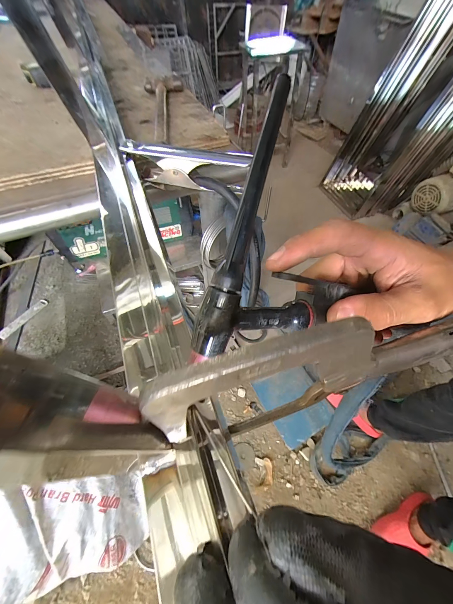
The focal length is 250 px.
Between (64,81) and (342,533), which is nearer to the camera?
(342,533)

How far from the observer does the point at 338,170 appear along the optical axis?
65.42 inches

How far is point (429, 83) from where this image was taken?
4.707ft

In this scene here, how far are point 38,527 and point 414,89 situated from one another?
239.4cm

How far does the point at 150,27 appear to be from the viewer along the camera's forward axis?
5.947 feet

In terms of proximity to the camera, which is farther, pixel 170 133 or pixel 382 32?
pixel 382 32

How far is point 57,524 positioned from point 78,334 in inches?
23.38

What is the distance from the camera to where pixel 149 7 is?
5.814 feet

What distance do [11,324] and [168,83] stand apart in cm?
103.4

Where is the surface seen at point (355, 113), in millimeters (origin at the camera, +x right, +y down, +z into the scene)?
(986, -1434, 1912)

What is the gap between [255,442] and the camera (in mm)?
914

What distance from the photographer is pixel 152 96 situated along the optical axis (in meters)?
0.525

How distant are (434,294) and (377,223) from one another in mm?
1546

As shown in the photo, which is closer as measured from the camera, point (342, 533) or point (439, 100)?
point (342, 533)

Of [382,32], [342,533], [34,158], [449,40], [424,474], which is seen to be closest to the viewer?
[342,533]

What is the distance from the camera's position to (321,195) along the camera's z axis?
66.36 inches

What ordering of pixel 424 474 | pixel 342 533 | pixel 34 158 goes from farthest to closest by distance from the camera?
pixel 424 474 → pixel 34 158 → pixel 342 533

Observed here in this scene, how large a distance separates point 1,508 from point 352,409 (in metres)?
0.676

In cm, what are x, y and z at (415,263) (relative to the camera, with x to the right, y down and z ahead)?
(12.2, -2.5, 16.2)

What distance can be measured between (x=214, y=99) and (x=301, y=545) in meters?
2.941

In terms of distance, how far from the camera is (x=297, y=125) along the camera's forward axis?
212.6 cm

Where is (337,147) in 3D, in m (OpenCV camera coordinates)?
(0.895, -1.245, 2.020)

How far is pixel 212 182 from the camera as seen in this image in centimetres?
32.0
